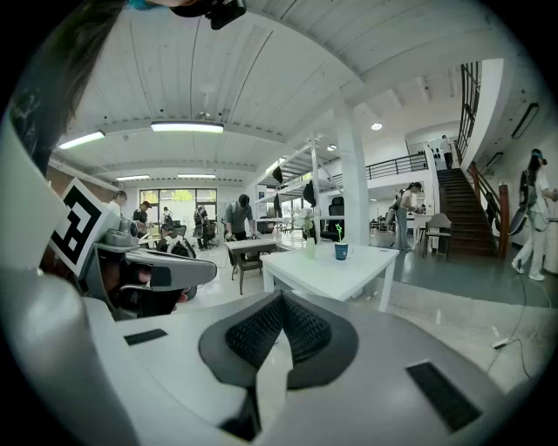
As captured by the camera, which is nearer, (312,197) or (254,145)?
(312,197)

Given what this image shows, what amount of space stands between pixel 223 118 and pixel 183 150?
6.319 feet

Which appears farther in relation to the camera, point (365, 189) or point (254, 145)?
point (254, 145)

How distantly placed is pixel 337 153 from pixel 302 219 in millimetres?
1630

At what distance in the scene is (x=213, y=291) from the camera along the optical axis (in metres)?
2.013

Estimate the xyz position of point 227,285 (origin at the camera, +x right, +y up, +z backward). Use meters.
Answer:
(-1.024, -1.221, -2.271)

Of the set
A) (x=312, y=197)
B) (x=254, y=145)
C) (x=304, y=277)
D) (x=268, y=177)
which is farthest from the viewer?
(x=254, y=145)

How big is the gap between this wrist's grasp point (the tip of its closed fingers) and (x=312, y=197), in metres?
1.482

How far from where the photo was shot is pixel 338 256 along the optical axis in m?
0.786

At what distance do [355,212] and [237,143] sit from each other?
11.475ft

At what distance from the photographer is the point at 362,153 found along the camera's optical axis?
160.7cm

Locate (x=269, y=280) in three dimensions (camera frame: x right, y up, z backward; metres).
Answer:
(-0.085, -0.465, -0.991)

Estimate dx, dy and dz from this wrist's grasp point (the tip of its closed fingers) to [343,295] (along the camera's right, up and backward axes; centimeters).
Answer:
(24.4, -22.4, -31.9)

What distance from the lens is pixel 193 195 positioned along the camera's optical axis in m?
5.162

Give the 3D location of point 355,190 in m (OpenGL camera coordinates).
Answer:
(0.979, 0.412, -1.563)

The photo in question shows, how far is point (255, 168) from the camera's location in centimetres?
501.9

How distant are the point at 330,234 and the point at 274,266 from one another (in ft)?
6.674

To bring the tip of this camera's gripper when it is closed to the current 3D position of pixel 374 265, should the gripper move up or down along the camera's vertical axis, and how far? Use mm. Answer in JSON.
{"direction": "down", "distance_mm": 202}

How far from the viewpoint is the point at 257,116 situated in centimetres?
230.3

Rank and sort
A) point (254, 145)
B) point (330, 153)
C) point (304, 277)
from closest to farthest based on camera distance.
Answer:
point (304, 277)
point (330, 153)
point (254, 145)

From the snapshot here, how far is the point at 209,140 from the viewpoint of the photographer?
297.1cm

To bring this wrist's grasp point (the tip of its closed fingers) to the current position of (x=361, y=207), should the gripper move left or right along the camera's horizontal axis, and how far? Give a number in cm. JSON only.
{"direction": "right", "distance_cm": 105.6}

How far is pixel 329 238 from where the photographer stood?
100.30 inches

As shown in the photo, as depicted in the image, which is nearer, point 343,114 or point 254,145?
point 343,114

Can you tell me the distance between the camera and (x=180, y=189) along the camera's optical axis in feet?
16.129

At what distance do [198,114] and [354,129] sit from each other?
2.859m

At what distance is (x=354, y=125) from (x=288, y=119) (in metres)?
1.520
